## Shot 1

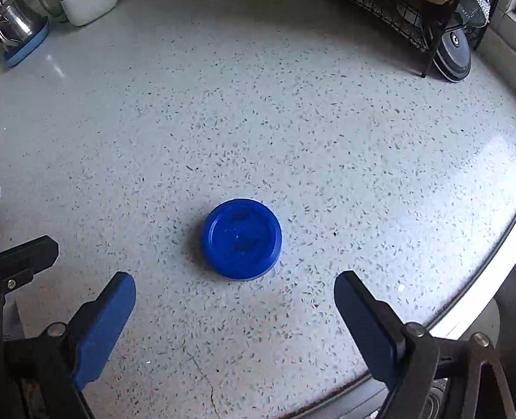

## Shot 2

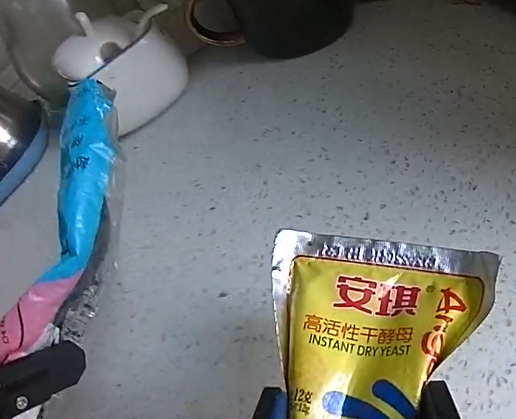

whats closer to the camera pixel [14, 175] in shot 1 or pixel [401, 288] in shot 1 pixel [401, 288] in shot 1
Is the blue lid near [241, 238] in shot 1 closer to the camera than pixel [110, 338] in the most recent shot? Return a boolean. true
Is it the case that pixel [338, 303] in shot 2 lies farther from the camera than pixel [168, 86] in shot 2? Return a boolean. false
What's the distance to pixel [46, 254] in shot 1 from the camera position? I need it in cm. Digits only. 10.0
